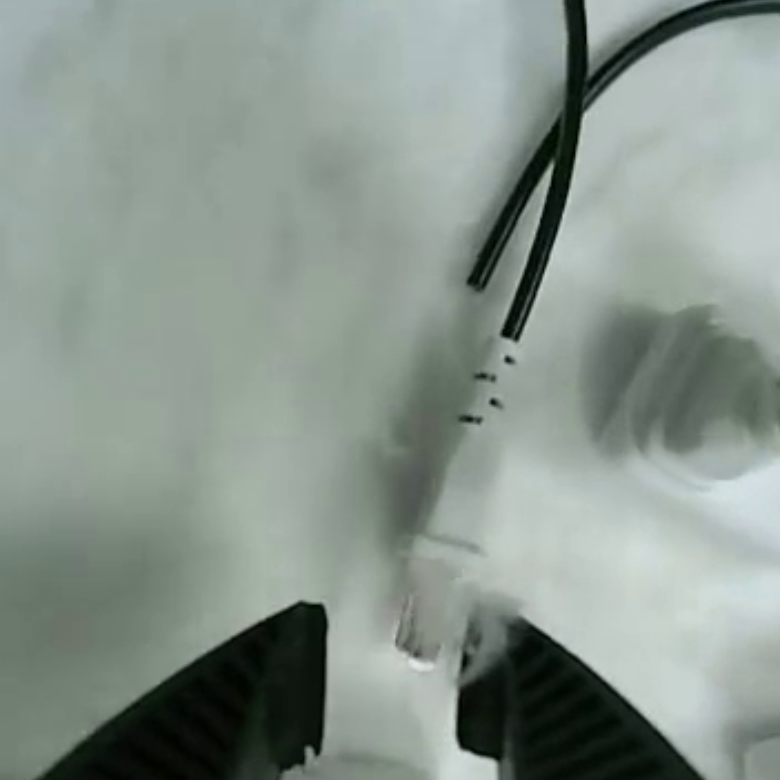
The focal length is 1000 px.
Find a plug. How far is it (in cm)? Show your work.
Position in the image: (445, 552)
Opposite edges: (425, 670), (480, 361)
Size in the image = sqrt((480 - 425)^2 + (670 - 361)^2) = 314 px
Actual size: about 5.2 cm
Depth = focal length * actual size / size in the image = 1000 * 5.2 / 314 = 16.6 cm
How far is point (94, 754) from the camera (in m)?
0.10
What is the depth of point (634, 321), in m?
0.17
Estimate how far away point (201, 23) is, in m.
0.17
